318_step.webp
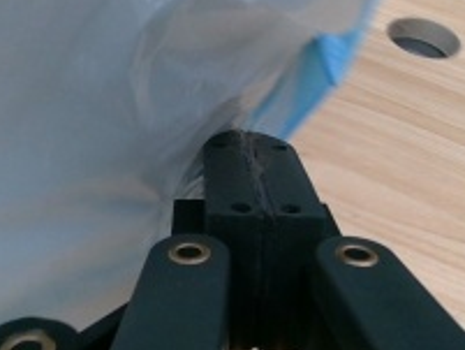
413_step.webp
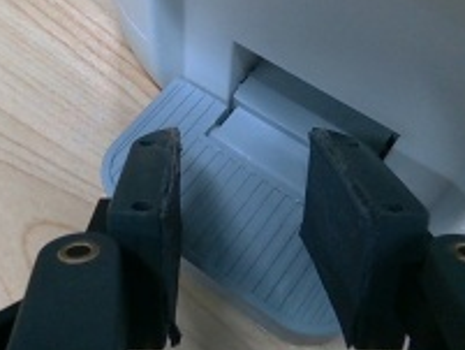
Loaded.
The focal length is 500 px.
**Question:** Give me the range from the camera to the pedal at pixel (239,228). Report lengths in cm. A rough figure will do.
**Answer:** 10

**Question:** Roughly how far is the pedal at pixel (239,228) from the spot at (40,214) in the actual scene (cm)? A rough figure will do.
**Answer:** 5

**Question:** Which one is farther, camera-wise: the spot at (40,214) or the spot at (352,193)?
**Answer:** spot at (40,214)

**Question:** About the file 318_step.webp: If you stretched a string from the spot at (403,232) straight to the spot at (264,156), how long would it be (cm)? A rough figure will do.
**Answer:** 15

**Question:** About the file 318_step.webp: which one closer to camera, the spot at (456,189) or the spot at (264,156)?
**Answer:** spot at (264,156)

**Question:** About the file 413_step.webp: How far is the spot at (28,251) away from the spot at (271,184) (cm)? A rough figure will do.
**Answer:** 6

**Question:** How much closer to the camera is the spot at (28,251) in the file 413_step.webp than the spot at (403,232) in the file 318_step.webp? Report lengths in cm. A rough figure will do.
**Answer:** 12

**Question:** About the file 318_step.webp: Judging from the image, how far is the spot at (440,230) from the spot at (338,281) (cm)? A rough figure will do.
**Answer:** 19

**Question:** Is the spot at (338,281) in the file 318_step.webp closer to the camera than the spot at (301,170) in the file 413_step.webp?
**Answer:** Yes.

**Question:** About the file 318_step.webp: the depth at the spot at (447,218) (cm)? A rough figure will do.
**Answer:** 25

